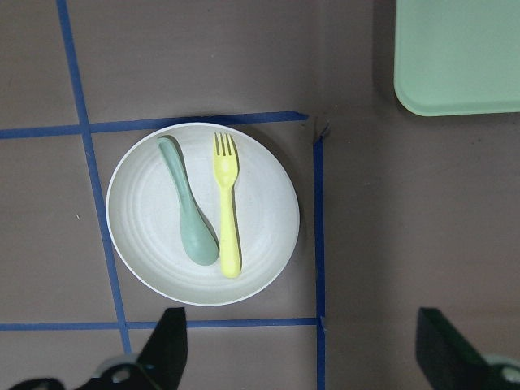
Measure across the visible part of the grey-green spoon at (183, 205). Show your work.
True span ≈ 15.0 cm
Edge pixels: (157, 141), (208, 264)
Span in the image = √((208 - 157)² + (264 - 141)²) = 133 px
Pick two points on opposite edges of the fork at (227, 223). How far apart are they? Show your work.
True span ≈ 16.0 cm
Edge pixels: (225, 134), (229, 277)
Span in the image = √((229 - 225)² + (277 - 134)²) = 143 px
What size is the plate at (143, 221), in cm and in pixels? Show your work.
True span ≈ 20.1 cm
Edge pixels: (106, 214), (298, 214)
Span in the image = 298 - 106 = 192 px
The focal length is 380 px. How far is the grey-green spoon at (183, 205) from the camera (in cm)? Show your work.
Depth = focal length × true span / span in the image = 380 × 15.0 / 133 = 42.9 cm
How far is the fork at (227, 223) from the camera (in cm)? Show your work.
Depth = focal length × true span / span in the image = 380 × 16.0 / 143 = 42.5 cm
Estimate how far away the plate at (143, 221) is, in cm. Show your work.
Depth = focal length × true span / span in the image = 380 × 20.1 / 192 = 39.8 cm
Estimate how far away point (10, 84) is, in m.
0.387
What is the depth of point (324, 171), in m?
0.401
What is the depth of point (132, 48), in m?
0.372
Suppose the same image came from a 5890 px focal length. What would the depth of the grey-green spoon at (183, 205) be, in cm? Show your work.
Depth = focal length × true span / span in the image = 5890 × 15.0 / 133 = 664.3 cm
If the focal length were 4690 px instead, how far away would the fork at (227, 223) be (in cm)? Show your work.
Depth = focal length × true span / span in the image = 4690 × 16.0 / 143 = 524.8 cm
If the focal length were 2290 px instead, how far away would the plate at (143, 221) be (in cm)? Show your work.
Depth = focal length × true span / span in the image = 2290 × 20.1 / 192 = 239.7 cm
